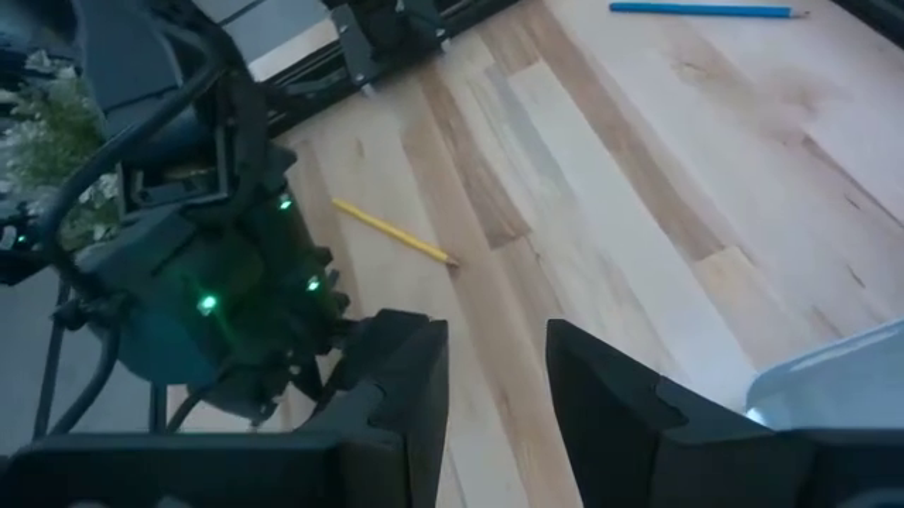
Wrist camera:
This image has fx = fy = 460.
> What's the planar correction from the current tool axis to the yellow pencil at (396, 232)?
6.7 cm to the left, then 8.0 cm down
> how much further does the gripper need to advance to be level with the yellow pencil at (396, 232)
approximately 33.0 cm
